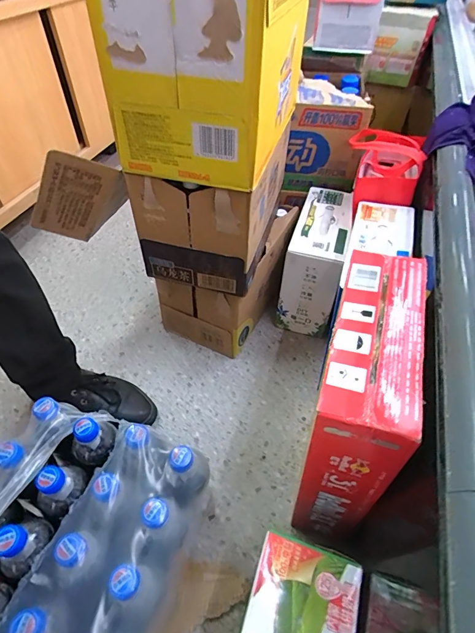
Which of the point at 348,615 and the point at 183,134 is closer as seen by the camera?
the point at 348,615

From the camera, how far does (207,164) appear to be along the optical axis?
50.1cm

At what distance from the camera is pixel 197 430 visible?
2.427 feet

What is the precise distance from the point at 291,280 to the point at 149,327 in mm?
372

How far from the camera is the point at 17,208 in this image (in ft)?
3.392

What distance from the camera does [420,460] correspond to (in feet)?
1.279

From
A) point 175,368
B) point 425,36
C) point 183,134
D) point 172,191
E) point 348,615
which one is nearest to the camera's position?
point 348,615

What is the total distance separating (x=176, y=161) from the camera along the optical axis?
1.680 feet

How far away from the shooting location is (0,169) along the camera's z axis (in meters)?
0.960

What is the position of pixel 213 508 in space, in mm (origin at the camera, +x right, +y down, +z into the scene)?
(-43, 339, 642)

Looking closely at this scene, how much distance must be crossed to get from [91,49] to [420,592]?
1.383 meters

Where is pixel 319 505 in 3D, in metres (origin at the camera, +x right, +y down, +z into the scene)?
(0.117, 0.270, 0.522)

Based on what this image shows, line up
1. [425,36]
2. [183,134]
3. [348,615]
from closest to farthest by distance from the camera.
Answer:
[348,615] < [183,134] < [425,36]

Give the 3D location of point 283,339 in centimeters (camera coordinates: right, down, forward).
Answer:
(11.2, 5.7, 89.5)

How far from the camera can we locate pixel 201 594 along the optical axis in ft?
1.843

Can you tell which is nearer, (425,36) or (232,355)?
(232,355)

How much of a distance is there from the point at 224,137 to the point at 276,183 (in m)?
0.275

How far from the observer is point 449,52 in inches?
41.94

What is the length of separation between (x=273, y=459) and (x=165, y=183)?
0.533 meters

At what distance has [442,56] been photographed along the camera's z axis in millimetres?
1059

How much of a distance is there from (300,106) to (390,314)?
58.1cm

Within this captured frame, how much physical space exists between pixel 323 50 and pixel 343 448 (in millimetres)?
1141
